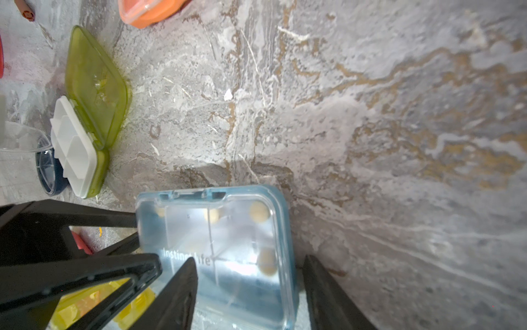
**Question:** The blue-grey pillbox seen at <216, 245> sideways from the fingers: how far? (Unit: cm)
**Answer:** That's 2.1 cm to the left.

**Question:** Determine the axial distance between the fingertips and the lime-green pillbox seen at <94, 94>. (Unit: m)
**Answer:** Estimated 0.127 m.

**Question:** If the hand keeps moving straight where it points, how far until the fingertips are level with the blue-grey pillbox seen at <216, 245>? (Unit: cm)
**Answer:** 0.8 cm from the fingertips.

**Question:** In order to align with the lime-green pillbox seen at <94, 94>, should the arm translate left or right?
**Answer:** Left for the lime-green pillbox seen at <94, 94>.

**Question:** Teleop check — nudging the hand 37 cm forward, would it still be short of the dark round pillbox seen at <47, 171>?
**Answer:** no

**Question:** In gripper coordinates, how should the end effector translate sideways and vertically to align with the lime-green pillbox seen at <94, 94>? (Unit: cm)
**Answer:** Aligning the claw with the lime-green pillbox seen at <94, 94> in the end effector's frame takes 15.9 cm to the left and 6.3 cm up.

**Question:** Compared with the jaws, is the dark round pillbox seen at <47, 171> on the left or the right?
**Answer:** Left, no doubt.

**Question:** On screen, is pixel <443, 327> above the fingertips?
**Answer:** No.

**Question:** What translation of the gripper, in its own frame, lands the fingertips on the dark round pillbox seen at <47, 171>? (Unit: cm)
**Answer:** It's 27.5 cm to the left, 3.1 cm down and 14.9 cm forward.

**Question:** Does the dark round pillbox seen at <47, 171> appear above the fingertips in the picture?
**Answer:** Yes.

